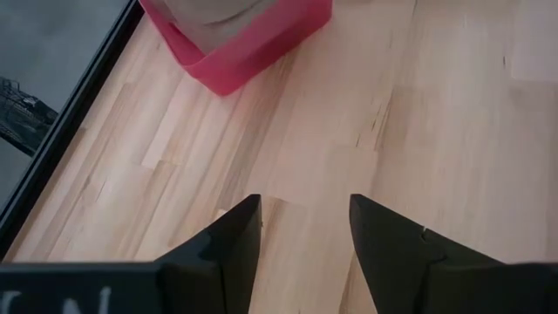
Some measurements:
(1) How much distance separates the camera from pixel (92,240)? (in millimeters)
Solution: 310
(2) Which is farther out, pixel (124,223) or pixel (161,43)?
Solution: pixel (161,43)
(3) Looking at this photo, what's the depth of pixel (441,135)? (in millimeters)
Solution: 248
